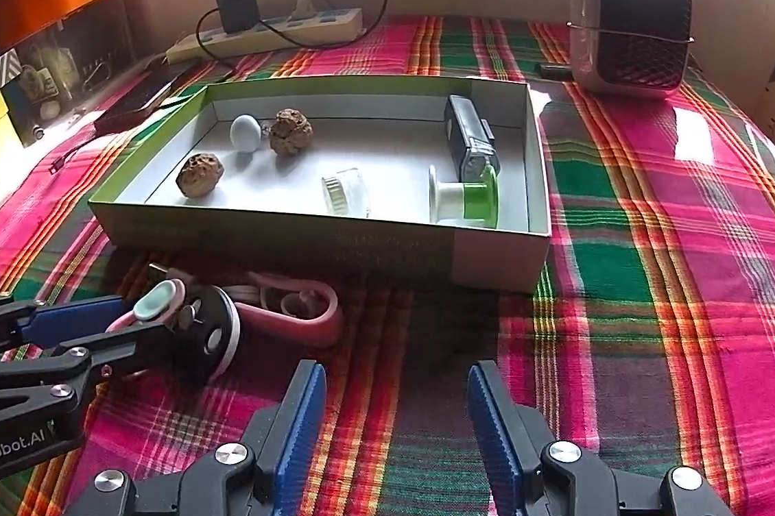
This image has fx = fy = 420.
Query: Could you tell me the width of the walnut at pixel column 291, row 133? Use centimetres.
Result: Just about 2.7 centimetres.
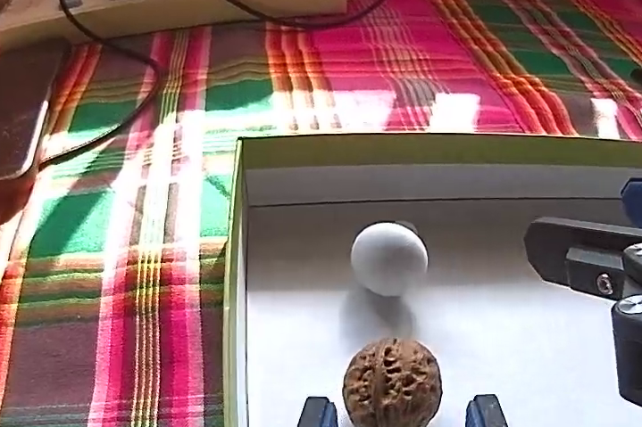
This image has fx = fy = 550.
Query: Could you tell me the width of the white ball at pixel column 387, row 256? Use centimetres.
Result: Just about 2.5 centimetres.
